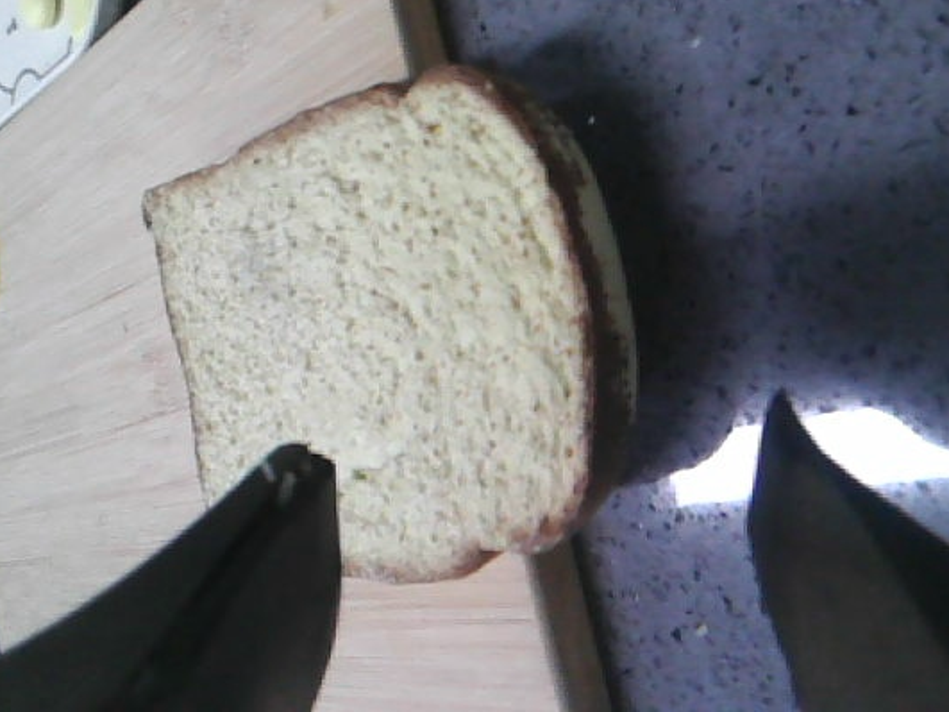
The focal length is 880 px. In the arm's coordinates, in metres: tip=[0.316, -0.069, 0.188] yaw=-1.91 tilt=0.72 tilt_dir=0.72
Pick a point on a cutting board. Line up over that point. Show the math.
Cutting board: pixel (301, 9)
Spot straight below the gripper: (776, 404)
Error right in the image ≈ -0.123 m
Error up in the image ≈ 0.097 m
Image right, in the arm's axes = (cos(yaw), sin(yaw)) = (cos(-1.91), sin(-1.91)) = (-0.333, -0.943)
Image up, in the arm's axes = (-sin(yaw), cos(yaw)) = (0.943, -0.333)
Move = error right × image right + error up × image up = -0.123 × (-0.333, -0.943) + 0.097 × (0.943, -0.333) = (0.132, 0.084) m
New position = tip + move = (0.316, -0.069) + (0.132, 0.084) = (0.448, 0.015) m
Distance to move = √(0.132² + 0.084²) = 0.156 m
Lined up already (within 0.02 m)? 0.156 ≥ 0.02, so no
